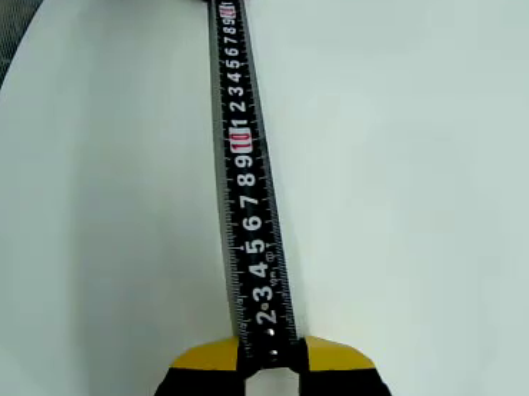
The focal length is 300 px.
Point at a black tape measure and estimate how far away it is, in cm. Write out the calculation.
Pixel: (253, 252)
Edges: (218, 184), (271, 175)
Size in the image = sqrt((271 - 218)^2 + (184 - 175)^2) = 54 px
True size ≈ 2.4 cm
Depth = focal length * true size / size in the image = 300 * 2.4 / 54 = 13.3 cm
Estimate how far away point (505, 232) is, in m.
0.14
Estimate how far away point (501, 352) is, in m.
0.12
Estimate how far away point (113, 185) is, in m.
0.14
